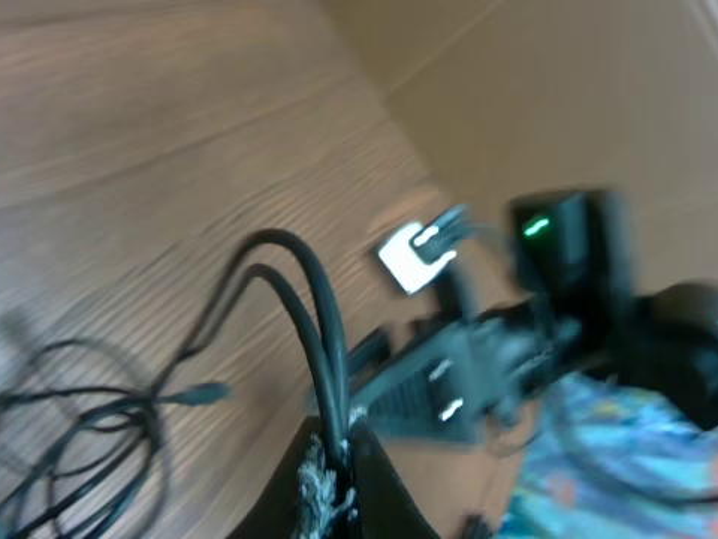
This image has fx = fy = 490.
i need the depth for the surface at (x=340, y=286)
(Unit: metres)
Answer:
0.618 m
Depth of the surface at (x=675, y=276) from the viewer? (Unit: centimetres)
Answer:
74.8 cm
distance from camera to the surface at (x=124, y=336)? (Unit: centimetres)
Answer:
42.1 cm
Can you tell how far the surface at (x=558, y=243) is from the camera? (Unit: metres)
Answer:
0.316 m
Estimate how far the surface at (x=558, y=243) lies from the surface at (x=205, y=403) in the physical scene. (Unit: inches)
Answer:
13.1 in
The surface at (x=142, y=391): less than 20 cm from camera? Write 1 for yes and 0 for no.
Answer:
0
